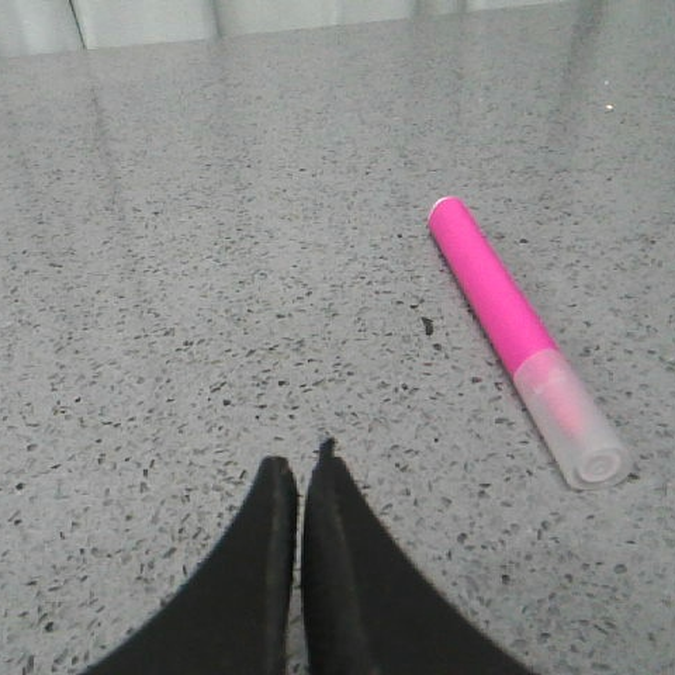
Q: lateral offset of the pink pen near (526, 339) from the end effector's fingertips.
Answer: Just about 64 mm right.
The pink pen near (526, 339): still ahead of the fingertips after they advance 60 mm in the direction they face? Return a boolean.
Answer: true
